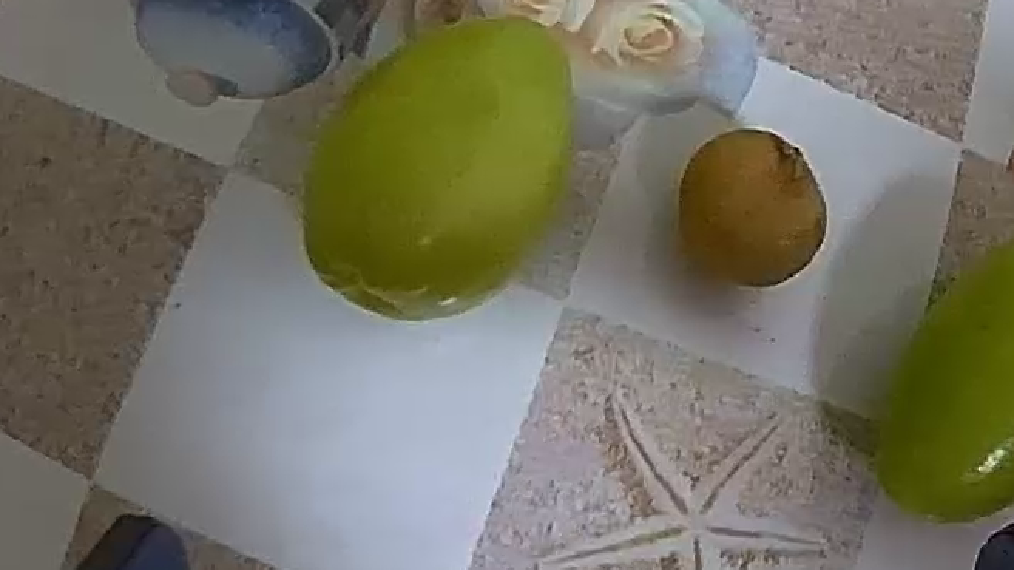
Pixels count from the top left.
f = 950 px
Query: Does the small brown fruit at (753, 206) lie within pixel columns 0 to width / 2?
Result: No.
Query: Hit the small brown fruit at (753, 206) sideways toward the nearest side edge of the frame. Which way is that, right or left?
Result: Right.
